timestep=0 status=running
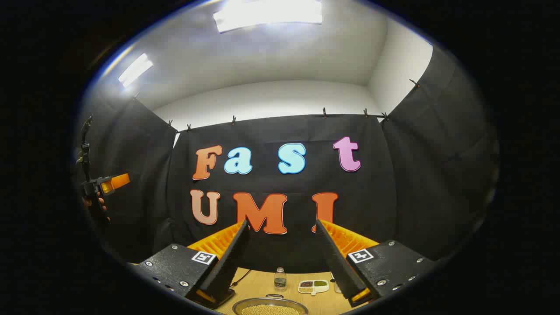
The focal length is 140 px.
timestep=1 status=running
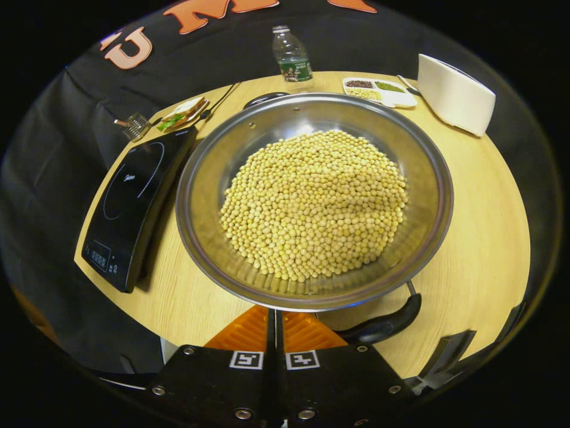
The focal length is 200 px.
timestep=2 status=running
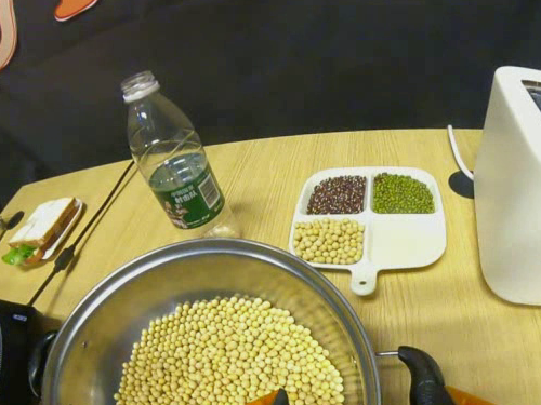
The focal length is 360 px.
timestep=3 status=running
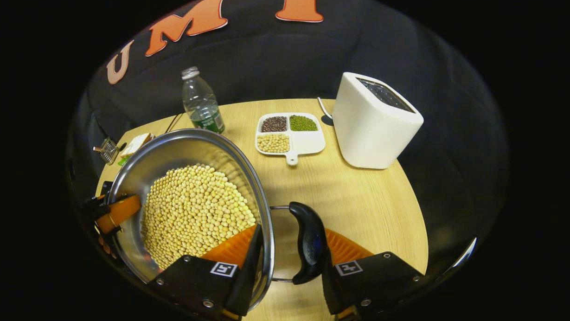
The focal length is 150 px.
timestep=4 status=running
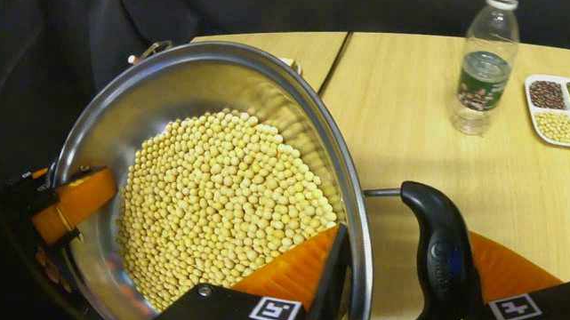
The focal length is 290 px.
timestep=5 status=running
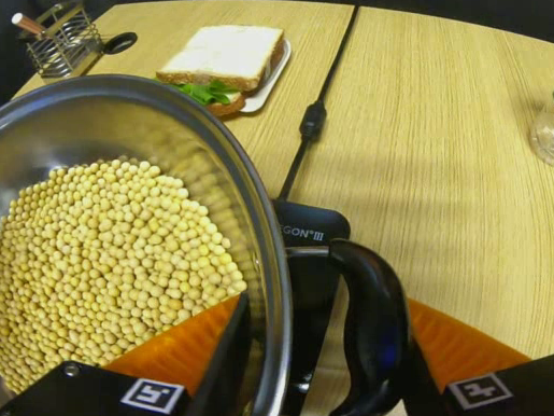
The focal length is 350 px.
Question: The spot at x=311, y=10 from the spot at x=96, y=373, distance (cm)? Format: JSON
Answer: {"answer_cm": 44.9}

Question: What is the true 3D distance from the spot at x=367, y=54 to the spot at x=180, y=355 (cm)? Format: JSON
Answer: {"answer_cm": 32.7}

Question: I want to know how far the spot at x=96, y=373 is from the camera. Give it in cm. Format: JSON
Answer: {"answer_cm": 8.1}

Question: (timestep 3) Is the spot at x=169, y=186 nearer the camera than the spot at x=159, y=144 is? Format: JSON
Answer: {"answer": false}

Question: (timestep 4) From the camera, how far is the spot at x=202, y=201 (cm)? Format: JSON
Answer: {"answer_cm": 20.8}

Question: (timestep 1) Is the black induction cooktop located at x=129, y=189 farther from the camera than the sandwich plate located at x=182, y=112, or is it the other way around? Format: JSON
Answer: {"answer": "sandwich plate"}

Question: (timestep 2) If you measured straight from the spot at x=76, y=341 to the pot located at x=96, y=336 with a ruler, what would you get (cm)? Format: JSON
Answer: {"answer_cm": 2.2}

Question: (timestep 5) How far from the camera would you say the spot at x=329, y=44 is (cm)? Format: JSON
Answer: {"answer_cm": 31.8}

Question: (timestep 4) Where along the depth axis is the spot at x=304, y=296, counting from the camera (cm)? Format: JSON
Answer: {"answer_cm": 9.2}

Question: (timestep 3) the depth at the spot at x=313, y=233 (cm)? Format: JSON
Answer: {"answer_cm": 10.2}

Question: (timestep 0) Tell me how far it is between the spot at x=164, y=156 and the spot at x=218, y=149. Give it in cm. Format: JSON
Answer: {"answer_cm": 51.4}

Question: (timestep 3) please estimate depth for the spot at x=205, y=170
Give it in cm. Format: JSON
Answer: {"answer_cm": 19.6}

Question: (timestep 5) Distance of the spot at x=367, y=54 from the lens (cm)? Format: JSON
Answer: {"answer_cm": 30.3}

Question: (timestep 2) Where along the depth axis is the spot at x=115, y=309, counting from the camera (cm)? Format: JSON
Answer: {"answer_cm": 27.9}

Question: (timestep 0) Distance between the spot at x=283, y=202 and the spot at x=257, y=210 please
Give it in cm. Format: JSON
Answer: {"answer_cm": 15.7}

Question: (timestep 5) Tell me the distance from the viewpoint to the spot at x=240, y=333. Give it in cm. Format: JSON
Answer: {"answer_cm": 12.4}

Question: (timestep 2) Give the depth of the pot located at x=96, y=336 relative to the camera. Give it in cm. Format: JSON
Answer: {"answer_cm": 26.6}

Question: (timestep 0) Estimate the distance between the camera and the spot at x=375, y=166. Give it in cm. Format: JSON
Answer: {"answer_cm": 75.1}

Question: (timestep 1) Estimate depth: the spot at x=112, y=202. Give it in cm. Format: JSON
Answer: {"answer_cm": 26.3}

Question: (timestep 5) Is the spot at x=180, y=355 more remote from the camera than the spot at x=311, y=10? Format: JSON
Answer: {"answer": false}

